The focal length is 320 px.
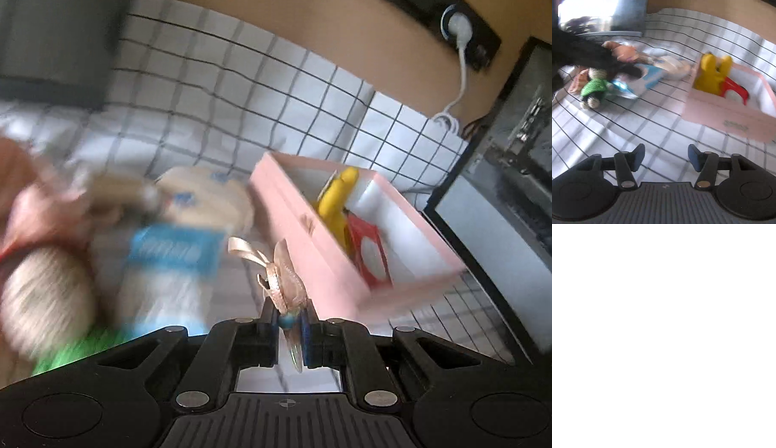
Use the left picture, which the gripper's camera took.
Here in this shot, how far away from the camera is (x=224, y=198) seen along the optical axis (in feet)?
0.879

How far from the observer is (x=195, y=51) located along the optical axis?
12.90 inches

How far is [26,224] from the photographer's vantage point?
0.485 ft

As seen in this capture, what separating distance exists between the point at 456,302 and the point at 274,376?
317 mm

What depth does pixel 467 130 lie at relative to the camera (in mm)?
500

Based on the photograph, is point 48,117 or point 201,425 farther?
point 48,117

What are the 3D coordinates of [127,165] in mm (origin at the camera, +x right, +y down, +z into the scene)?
(-150, -59, 296)

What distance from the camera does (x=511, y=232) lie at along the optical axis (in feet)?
1.298

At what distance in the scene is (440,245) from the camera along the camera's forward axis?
364 millimetres

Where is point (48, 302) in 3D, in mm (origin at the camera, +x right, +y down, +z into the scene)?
(-110, 37, 123)

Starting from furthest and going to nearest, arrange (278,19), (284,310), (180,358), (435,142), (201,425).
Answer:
(435,142) > (278,19) > (284,310) > (180,358) > (201,425)

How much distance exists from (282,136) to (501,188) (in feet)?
1.155

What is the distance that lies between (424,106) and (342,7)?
0.720ft

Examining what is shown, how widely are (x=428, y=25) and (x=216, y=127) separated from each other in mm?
344

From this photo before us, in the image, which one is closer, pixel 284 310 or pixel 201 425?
pixel 201 425

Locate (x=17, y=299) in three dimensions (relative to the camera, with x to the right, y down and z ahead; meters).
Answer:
(-0.127, 0.036, 0.116)

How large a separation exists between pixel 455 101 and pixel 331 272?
391 mm

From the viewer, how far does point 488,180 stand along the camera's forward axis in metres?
0.438

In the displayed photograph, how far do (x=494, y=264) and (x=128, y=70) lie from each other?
561 millimetres

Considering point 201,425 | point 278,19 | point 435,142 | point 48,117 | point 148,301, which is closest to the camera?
point 201,425

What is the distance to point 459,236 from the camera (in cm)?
47.8

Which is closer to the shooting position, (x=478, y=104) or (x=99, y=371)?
(x=99, y=371)

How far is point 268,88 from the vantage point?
1.234 ft
